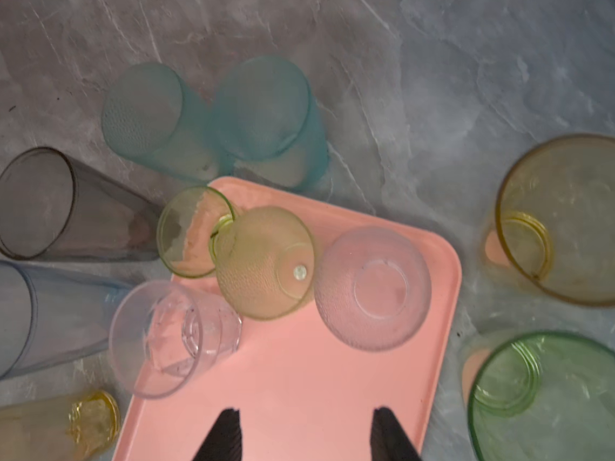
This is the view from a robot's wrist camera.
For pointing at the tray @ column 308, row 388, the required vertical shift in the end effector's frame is down.
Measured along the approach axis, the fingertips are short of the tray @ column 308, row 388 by 7 inches.
